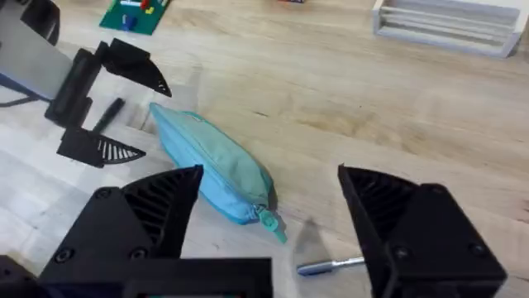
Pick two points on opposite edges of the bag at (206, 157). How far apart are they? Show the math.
Actual size ≈ 25.7 cm
Edges: (150, 106), (284, 228)
Size in the image = √((284 - 150)² + (228 - 106)²) = 181 px
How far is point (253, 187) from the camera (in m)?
0.382
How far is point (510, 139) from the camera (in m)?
0.372
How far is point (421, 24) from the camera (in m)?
0.446
